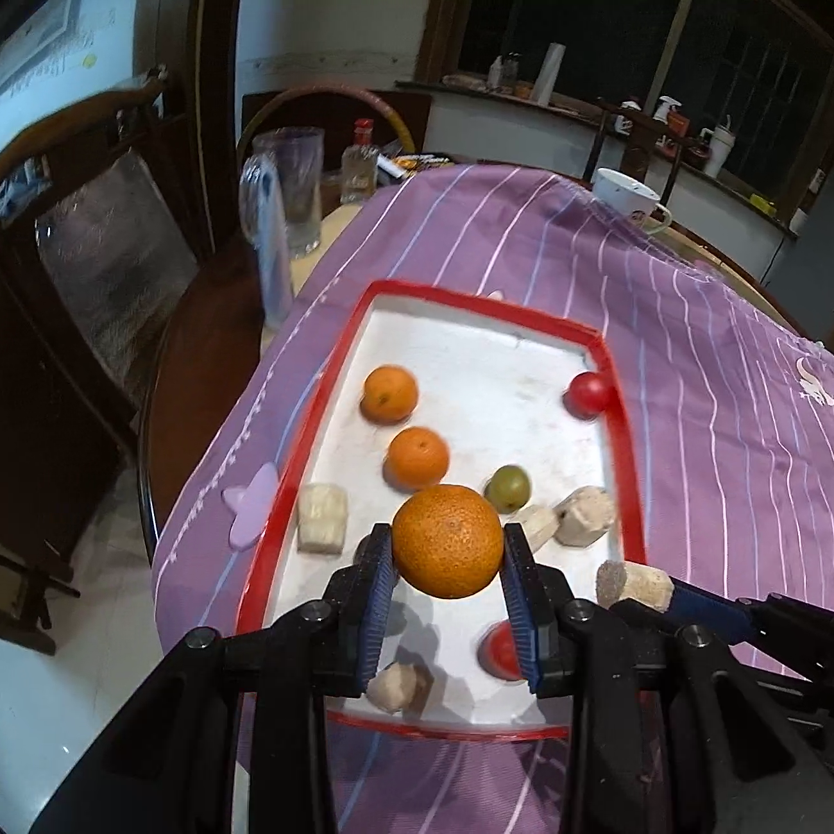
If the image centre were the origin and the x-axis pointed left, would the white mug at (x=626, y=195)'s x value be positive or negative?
negative
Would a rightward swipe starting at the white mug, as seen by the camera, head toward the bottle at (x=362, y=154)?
no
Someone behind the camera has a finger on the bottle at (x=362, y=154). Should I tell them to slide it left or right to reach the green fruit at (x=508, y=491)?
right
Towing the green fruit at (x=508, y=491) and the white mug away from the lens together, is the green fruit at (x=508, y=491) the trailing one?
yes
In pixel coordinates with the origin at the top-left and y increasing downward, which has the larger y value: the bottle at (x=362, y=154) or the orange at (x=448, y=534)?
the orange
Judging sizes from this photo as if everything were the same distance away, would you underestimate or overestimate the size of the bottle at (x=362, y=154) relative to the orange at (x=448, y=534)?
underestimate
